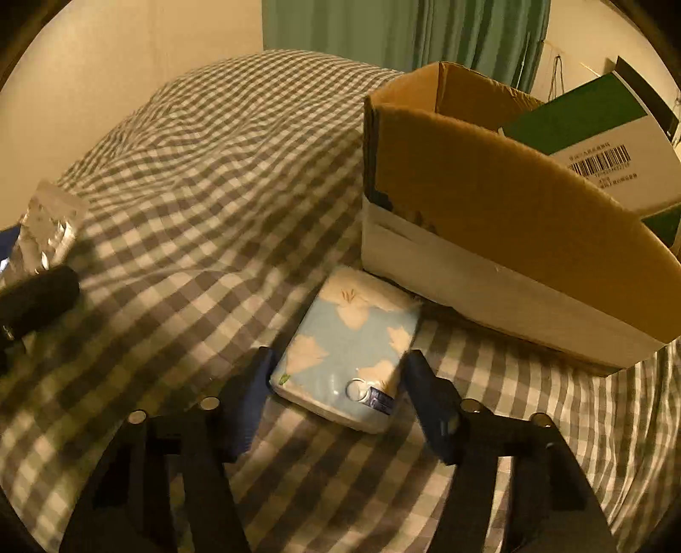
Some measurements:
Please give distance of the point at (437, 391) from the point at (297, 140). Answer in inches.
9.9
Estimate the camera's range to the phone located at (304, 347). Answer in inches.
Not in this picture.
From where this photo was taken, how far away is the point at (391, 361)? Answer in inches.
4.1
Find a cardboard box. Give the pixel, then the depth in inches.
(490, 238), 3.1 in
